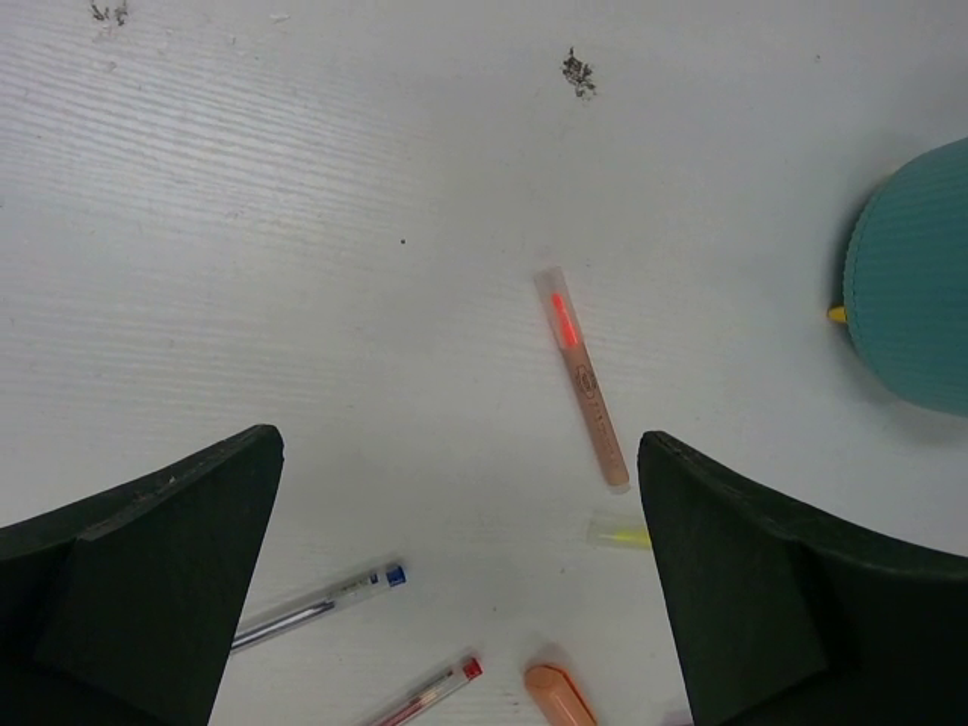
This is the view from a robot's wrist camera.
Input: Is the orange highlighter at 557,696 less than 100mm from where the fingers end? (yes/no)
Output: no
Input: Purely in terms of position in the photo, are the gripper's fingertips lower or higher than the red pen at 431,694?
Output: higher
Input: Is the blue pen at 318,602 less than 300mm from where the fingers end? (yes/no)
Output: yes
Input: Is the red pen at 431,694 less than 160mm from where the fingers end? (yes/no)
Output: no
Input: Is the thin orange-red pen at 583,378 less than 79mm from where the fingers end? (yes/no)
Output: no
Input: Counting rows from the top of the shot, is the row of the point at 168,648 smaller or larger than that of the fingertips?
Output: larger
